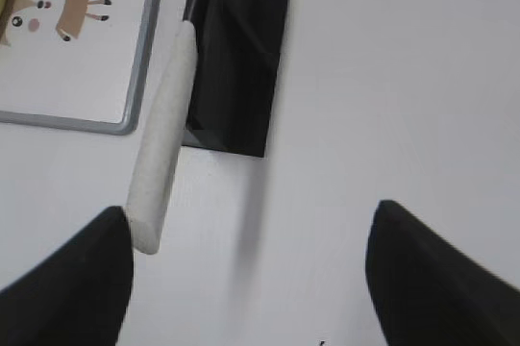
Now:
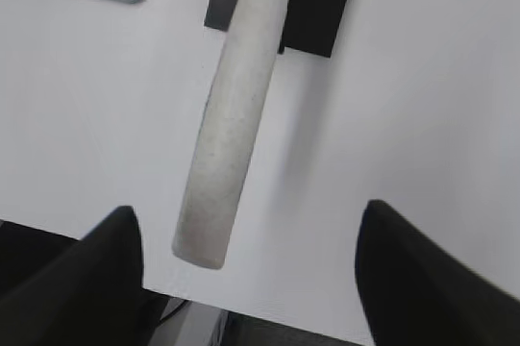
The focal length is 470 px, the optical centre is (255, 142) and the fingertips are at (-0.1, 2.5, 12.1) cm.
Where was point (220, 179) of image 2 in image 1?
[151, 161]
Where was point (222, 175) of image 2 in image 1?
[152, 159]
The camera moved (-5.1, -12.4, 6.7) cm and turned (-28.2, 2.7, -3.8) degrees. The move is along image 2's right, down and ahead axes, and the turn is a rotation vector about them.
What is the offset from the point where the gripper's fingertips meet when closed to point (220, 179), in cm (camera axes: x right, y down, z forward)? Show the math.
Match in image 1: (151, 161)
Lens distortion: small
With the camera's turn undone = (151, 161) rotated by (28.2, -2.7, 3.8) degrees = (121, -97)
Disparity in y = -97 - 179 = -276 px
Pixels from centre = -97 - 142 = -239 px
Depth = (focal length * move down - pixels from centre * move ahead) / disparity = (470 * (-12.4) - (-239) * 6.7) / (-276) = (-5828 - (-1601.3)) / (-276) = -4226.7 / (-276) = 15.3 cm
Right of the camera = (x - centre x) * depth / focal length = (220 - 255) * 15.3 / 470 = -1.1 cm
Down from the camera = (y - centre y) * depth / focal length = (179 - 142) * 15.3 / 470 = 1.2 cm
Offset = (right, down, depth) - fingertips = (-1.1, 1.2, 15.3) - (-0.1, 2.5, 12.1) = (-1.0, -1.3, 3.2) cm
Between the fingers? no
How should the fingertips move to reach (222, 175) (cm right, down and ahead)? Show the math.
Match in image 1: (152, 159)
Lens distortion: small
With the camera's turn undone = (152, 159) rotated by (28.2, -2.7, 3.8) degrees = (122, -99)
Disparity in y = -99 - 175 = -274 px
Pixels from centre = -99 - 142 = -241 px
Depth = (focal length * move down - pixels from centre * move ahead) / disparity = (470 * (-12.4) - (-241) * 6.7) / (-274) = (-5828 - (-1614.7)) / (-274) = -4213.3 / (-274) = 15.4 cm
Right of the camera = (x - centre x) * depth / focal length = (222 - 255) * 15.4 / 470 = -1.1 cm
Down from the camera = (y - centre y) * depth / focal length = (175 - 142) * 15.4 / 470 = 1.1 cm
Offset = (right, down, depth) - fingertips = (-1.1, 1.1, 15.4) - (-0.1, 2.5, 12.1) = (-1.0, -1.4, 3.3) cm
Between the fingers? no
